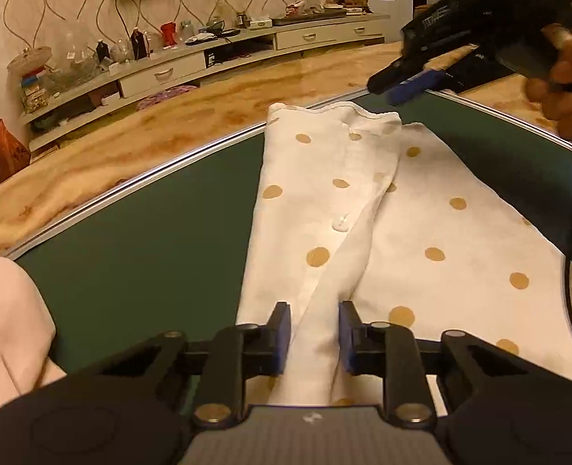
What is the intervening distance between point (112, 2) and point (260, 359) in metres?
2.066

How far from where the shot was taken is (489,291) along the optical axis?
0.492 feet

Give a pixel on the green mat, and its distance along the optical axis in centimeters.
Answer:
(148, 241), 22.2 centimeters

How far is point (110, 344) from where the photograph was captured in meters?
0.161

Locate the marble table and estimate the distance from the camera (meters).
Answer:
[172, 130], 0.390 meters

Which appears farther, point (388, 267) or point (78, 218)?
point (78, 218)

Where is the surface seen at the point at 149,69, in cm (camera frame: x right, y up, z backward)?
(-69.9, 80.1, -146.9)

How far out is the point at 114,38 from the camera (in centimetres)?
150.2

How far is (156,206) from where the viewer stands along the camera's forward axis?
25.1 cm

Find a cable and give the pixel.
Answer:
(568,278)

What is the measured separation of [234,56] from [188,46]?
280 mm

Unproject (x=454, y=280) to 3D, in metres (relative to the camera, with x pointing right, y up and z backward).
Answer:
(0.086, -0.025, -0.160)

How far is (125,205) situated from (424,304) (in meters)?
0.233

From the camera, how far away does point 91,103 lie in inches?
56.41

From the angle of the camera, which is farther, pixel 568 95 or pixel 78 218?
pixel 78 218

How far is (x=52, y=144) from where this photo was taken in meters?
1.359

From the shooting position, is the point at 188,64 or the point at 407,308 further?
the point at 188,64

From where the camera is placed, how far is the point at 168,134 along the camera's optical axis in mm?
382

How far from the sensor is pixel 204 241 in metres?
0.213

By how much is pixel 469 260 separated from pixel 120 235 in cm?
23.1
